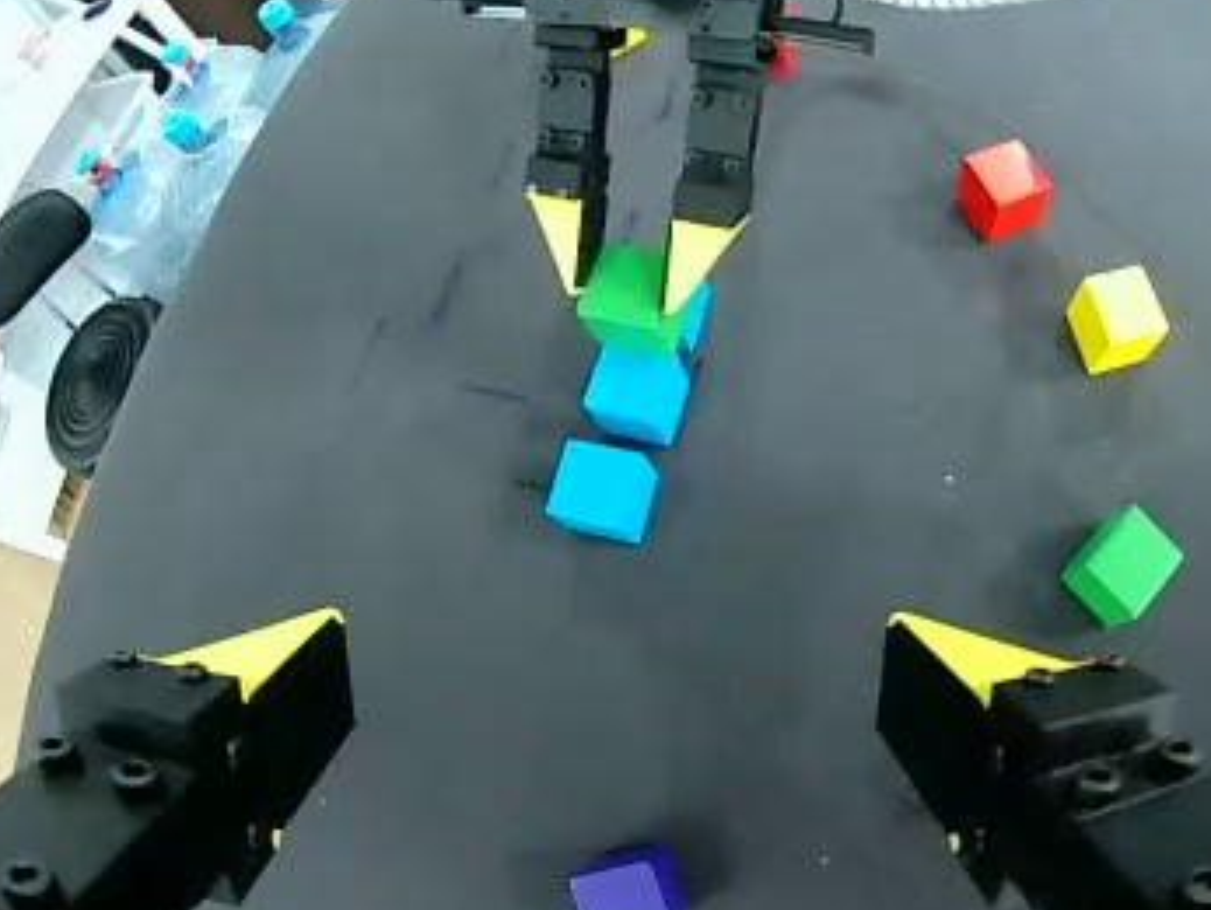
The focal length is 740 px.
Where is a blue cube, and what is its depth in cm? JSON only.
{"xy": [603, 488], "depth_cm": 26.6}
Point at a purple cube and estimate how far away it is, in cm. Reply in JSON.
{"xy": [628, 897], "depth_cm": 19.8}
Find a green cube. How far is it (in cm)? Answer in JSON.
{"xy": [1132, 558], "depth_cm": 20.1}
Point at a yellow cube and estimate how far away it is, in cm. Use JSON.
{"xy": [1118, 320], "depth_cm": 23.5}
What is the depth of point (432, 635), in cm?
28.7
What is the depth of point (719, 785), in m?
0.235
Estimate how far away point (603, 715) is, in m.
0.257
